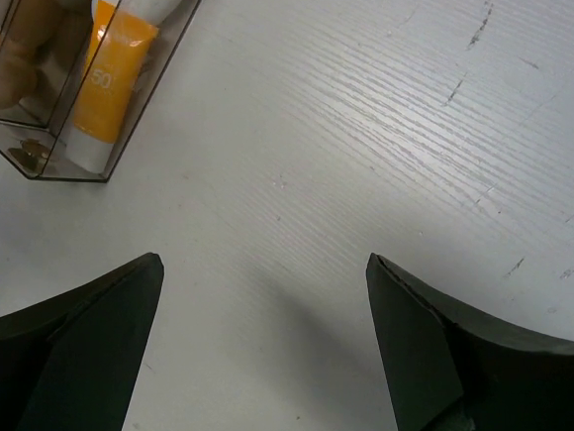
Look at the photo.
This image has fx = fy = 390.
(1) In this picture, how far from the camera is pixel (409, 243)?
1) 230 mm
2) 149 mm
3) 356 mm
Solution: 1
(2) Pixel (416, 379) vs pixel (391, 256), which is nearer the lens?
1) pixel (416, 379)
2) pixel (391, 256)
Solution: 1
(3) From where this photo was taken, how far away is pixel (430, 227)?
1) 147 mm
2) 226 mm
3) 96 mm
Solution: 2
(4) Is it more than 120 mm from the camera to pixel (334, 246)?
1) No
2) Yes
Solution: 2
(5) depth of pixel (257, 147)
1) 171 mm
2) 260 mm
Solution: 2
(6) Tell me if pixel (431, 262) is nearer to the camera than 100 mm.
1) No
2) Yes
Solution: 1
(7) Calculate the distance from pixel (416, 379) to pixel (391, 256).
1) 71 mm
2) 139 mm
Solution: 2
(8) How far does pixel (430, 227) sit from pixel (409, 243)?
Solution: 15 mm
